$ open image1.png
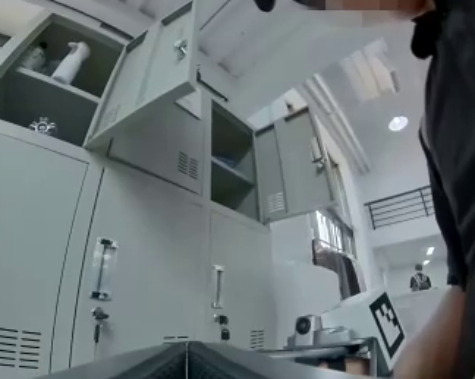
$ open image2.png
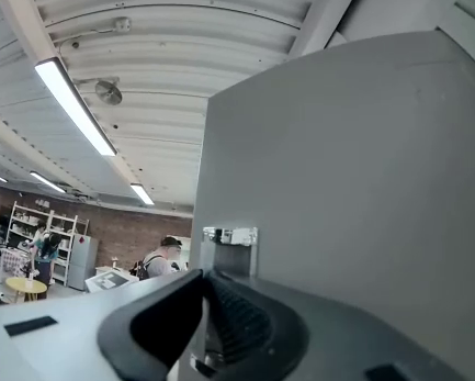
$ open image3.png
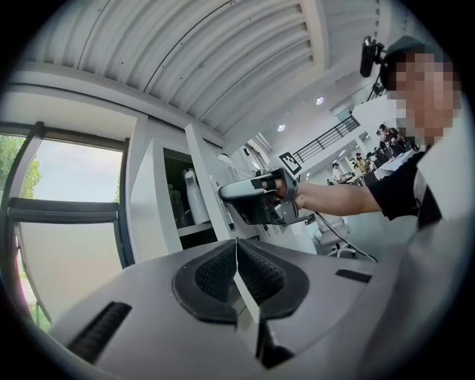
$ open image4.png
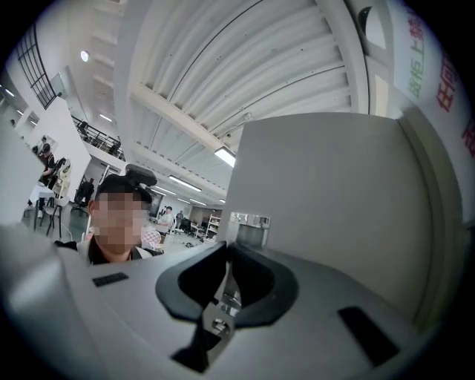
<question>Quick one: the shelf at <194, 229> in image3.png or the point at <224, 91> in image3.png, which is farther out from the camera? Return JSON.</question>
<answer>{"result": "point at <224, 91> in image3.png"}</answer>
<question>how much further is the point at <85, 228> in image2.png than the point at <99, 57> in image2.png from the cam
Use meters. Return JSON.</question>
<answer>{"result_m": 2.68}</answer>
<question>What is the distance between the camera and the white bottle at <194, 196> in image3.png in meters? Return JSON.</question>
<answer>{"result_m": 0.35}</answer>
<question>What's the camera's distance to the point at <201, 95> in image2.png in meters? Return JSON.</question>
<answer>{"result_m": 1.31}</answer>
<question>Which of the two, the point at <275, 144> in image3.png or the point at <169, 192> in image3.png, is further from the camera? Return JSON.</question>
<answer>{"result": "point at <275, 144> in image3.png"}</answer>
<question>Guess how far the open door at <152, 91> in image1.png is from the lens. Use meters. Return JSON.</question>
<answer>{"result_m": 0.34}</answer>
